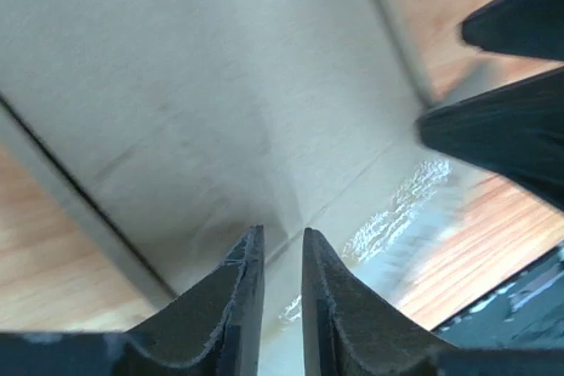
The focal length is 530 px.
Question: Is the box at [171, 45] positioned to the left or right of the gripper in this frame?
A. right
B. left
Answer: B. left

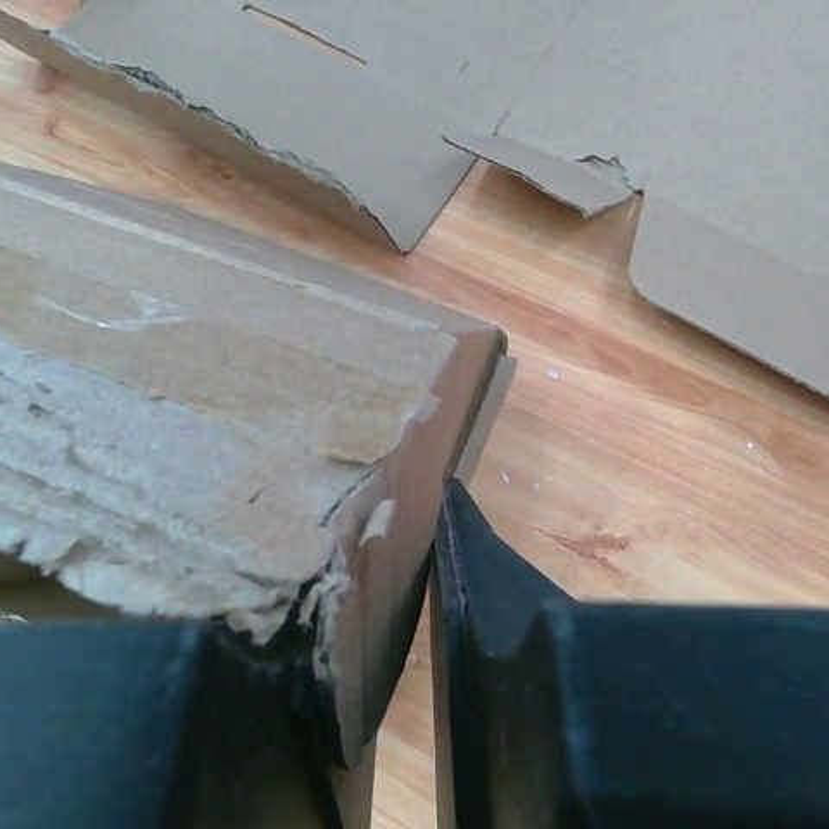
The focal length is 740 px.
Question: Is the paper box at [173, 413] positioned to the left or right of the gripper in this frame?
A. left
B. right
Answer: A. left

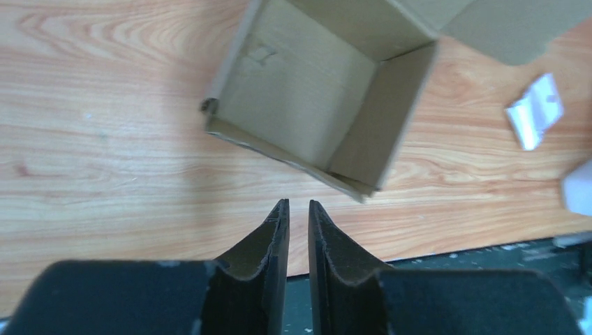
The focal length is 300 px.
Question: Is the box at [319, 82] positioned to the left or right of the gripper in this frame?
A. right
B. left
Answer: A. right

